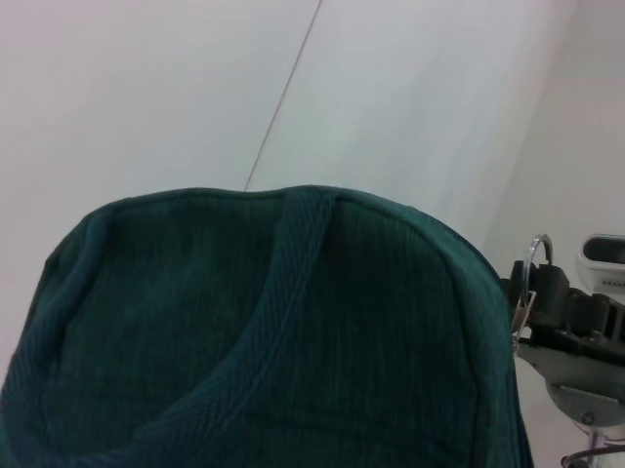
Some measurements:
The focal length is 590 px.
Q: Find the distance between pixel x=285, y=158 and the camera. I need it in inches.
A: 27.0
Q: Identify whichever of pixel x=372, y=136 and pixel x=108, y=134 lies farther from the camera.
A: pixel x=372, y=136
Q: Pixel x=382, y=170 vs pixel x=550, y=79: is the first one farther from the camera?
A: no
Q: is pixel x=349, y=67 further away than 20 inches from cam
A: yes
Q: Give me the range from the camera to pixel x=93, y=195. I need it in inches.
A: 19.3
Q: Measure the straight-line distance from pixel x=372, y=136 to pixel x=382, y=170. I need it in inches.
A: 2.9
